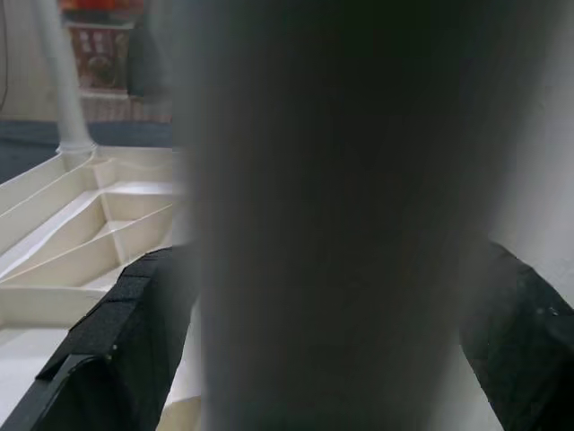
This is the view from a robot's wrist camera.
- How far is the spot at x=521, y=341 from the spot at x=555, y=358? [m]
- 0.007 meters.
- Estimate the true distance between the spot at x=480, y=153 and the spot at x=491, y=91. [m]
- 0.016 meters.
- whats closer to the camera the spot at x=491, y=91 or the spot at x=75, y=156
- The spot at x=491, y=91.
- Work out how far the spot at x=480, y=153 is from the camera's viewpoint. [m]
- 0.095 meters.
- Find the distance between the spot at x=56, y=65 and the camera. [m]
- 0.433 meters.
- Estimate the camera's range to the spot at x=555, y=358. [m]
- 0.064 meters.
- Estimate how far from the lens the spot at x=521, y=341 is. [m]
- 0.071 meters.
